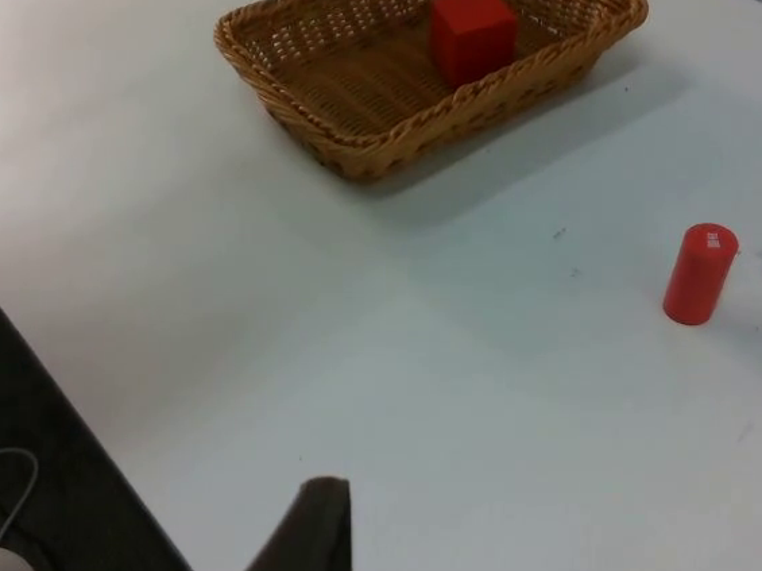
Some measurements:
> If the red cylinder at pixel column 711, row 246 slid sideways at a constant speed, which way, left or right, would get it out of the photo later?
Left.
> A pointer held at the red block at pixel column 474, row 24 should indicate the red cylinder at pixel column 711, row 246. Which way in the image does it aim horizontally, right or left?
Right.
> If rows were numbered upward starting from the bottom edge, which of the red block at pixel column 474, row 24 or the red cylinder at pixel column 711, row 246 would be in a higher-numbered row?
The red block.
